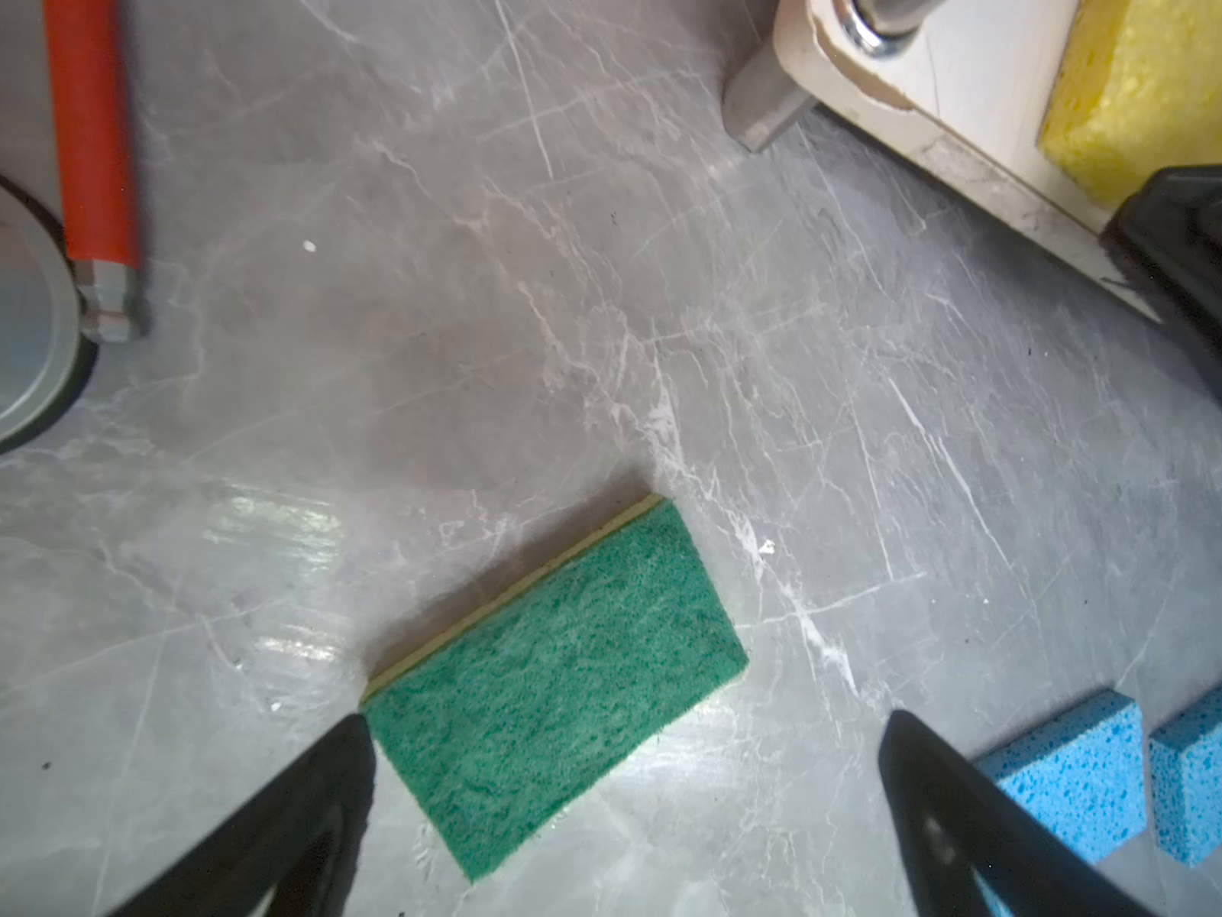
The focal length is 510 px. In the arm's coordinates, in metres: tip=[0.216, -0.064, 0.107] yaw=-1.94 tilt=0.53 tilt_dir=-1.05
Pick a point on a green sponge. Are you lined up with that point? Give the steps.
Green sponge: pixel (555, 682)
Where the gripper would land: (549, 603)
Offset right in the image ≈ 0.002 m
Offset up in the image ≈ -0.025 m
Image right, in the arm's axes = (cos(yaw), sin(yaw)) = (cos(-1.94), sin(-1.94)) = (-0.361, -0.933)
Image up, in the arm's axes = (-sin(yaw), cos(yaw)) = (0.933, -0.361)
Move = offset right * image right + offset up * image up = 0.002 * (-0.361, -0.933) + (-0.025) * (0.933, -0.361) = (-0.024, 0.007) m
Goal = tip + move = (0.216, -0.064) + (-0.024, 0.007) = (0.192, -0.057) m
Distance to move = sqrt((-0.024)^2 + 0.007^2) = 0.025 m
Lined up (within 0.02 m)? 0.025 >= 0.02, so no
